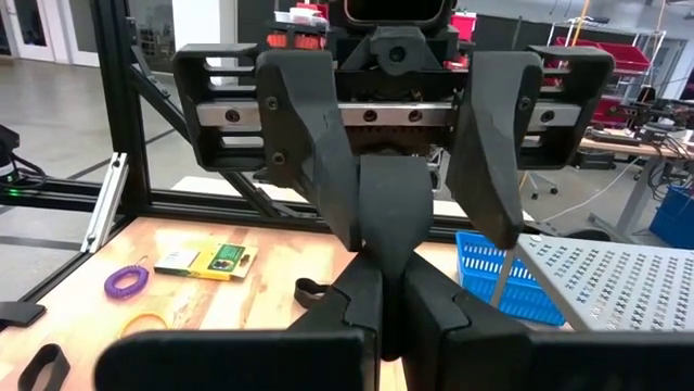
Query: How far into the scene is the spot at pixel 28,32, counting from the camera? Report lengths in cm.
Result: about 476.1 cm
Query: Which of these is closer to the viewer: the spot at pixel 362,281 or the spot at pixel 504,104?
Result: the spot at pixel 362,281
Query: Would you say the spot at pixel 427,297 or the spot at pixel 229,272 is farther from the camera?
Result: the spot at pixel 229,272
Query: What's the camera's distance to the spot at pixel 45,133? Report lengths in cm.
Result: about 311.5 cm
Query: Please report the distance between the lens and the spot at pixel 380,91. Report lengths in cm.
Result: about 15.4 cm
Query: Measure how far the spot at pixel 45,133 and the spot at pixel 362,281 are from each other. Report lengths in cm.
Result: about 412.9 cm
